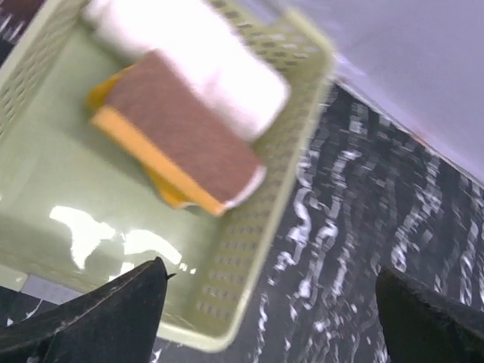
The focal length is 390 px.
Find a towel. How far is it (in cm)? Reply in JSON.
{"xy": [153, 116], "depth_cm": 28.2}
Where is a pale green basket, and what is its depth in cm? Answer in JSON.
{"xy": [37, 205], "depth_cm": 29.7}
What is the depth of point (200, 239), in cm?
36.6
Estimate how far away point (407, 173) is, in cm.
53.5
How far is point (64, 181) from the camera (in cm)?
30.8
